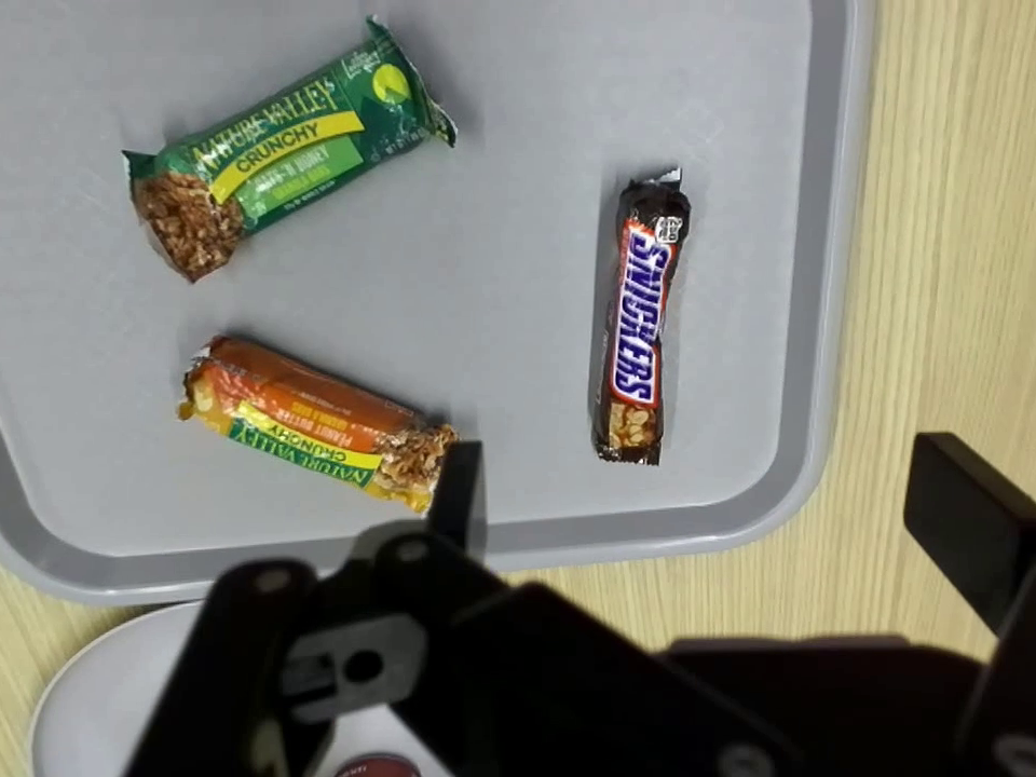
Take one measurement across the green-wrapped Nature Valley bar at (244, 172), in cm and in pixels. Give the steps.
True size ≈ 12.3 cm
Edges: (148, 225), (420, 77)
Apparent size = √((420 − 148)² + (225 − 77)²) = 310 px
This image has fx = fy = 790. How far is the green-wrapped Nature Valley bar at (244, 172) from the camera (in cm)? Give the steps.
Depth = focal length × true size ÷ apparent size = 790 × 12.3 ÷ 310 = 31.3 cm
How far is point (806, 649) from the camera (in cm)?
9.8
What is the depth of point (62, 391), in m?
0.365
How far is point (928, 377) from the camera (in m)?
0.398
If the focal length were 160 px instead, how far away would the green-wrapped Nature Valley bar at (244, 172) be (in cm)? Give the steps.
Depth = focal length × true size ÷ apparent size = 160 × 12.3 ÷ 310 = 6.3 cm
